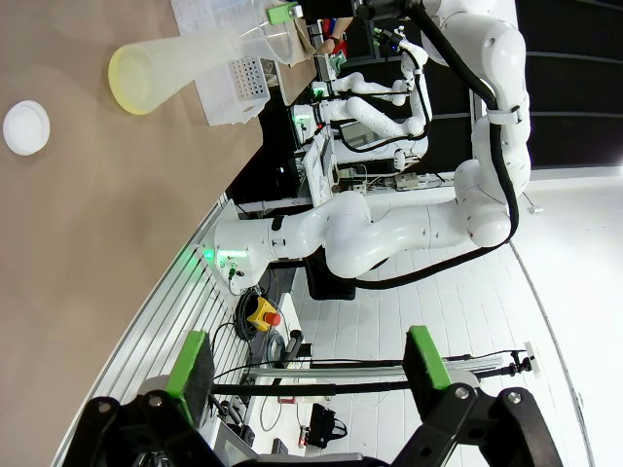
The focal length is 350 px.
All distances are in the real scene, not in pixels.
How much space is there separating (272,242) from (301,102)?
1561 mm

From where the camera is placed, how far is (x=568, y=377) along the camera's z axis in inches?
83.87

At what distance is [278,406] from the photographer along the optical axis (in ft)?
3.511

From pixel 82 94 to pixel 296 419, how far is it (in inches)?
49.46

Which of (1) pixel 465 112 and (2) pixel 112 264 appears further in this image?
(1) pixel 465 112

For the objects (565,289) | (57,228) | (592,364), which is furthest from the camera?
(565,289)

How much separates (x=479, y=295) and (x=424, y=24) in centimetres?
329.5

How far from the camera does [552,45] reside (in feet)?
11.765

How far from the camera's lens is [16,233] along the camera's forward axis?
23.7 cm

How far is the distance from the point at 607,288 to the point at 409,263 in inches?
88.86

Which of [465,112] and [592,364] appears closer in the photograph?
[592,364]

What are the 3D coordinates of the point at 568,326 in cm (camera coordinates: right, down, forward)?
(232.4, 77.9, 250.9)

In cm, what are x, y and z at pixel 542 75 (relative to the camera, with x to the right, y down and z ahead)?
(331.8, -235.5, 385.6)

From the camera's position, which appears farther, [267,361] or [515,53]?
[267,361]

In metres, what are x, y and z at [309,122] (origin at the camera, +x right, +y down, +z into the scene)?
(-0.007, -0.650, 1.865)

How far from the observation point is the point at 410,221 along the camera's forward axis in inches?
27.39

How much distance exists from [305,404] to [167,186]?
3.882 feet

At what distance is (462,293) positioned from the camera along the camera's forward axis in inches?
128.78

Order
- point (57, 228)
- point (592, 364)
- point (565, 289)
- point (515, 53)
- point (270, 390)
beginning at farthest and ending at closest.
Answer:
point (565, 289)
point (592, 364)
point (270, 390)
point (515, 53)
point (57, 228)

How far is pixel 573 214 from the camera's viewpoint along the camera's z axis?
3635 mm

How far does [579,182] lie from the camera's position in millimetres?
4124

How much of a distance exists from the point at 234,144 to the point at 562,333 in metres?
3.128

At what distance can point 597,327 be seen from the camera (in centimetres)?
236.8
